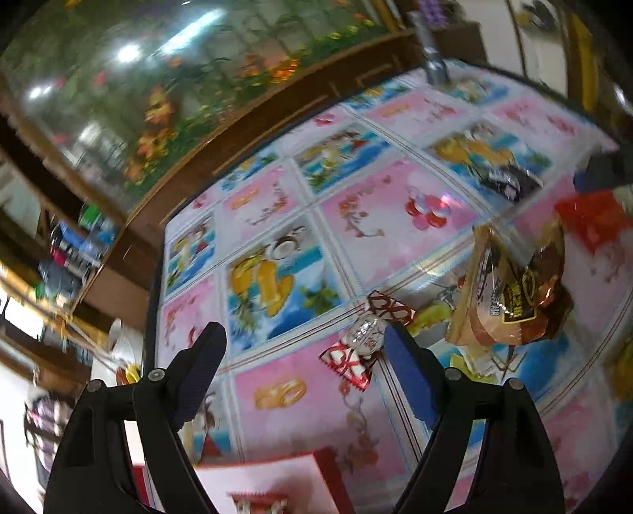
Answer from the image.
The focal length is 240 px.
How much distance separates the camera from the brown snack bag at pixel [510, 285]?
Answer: 11.0 cm
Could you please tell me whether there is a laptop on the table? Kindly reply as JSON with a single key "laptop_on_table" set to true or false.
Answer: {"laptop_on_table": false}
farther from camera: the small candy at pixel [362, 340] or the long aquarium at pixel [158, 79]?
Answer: the long aquarium
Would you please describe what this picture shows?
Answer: A tilted, wide-angle view shows black gripper fingers over a table with a colourful picture-patterned cloth and several wrapped snacks, with a large planted tank or glass display behind it.
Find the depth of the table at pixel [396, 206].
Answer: 22.8 cm
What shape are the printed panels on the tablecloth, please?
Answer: Rectangular or square
